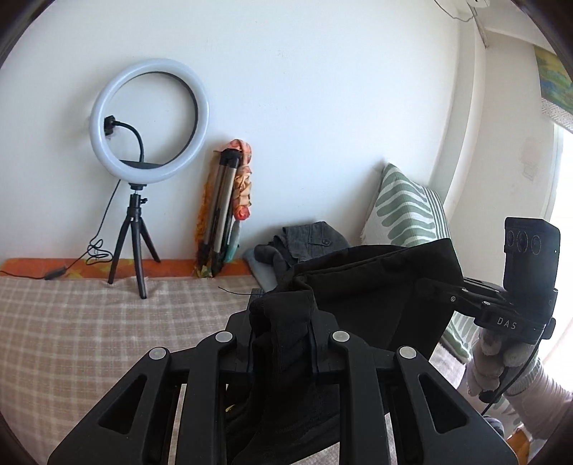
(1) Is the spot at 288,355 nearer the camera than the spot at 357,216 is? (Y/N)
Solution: Y.
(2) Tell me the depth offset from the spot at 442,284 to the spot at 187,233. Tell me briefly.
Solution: Roughly 0.366 meters farther from the camera.
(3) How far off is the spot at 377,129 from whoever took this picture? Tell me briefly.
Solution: The spot at 377,129 sits about 0.659 meters away.
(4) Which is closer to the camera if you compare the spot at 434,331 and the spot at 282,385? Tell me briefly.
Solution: The spot at 282,385 sits closer.
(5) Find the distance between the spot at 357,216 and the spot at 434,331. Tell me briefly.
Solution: Best guess: 0.701 meters.
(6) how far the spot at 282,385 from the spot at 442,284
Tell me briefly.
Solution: About 0.158 meters.
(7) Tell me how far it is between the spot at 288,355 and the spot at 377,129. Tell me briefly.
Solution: About 0.797 meters.
